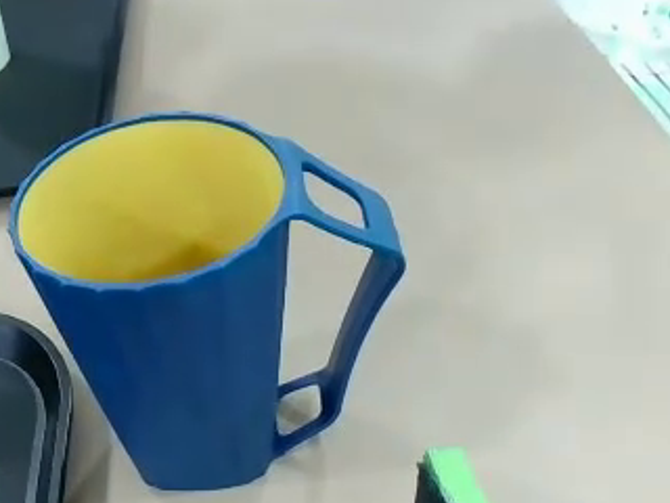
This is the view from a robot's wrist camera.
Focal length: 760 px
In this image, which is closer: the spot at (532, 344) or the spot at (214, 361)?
the spot at (214, 361)
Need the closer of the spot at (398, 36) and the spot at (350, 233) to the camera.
the spot at (350, 233)
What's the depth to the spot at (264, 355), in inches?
~8.5 inches
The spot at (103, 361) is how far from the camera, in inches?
~7.7 inches
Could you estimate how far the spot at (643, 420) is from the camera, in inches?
~10.8 inches
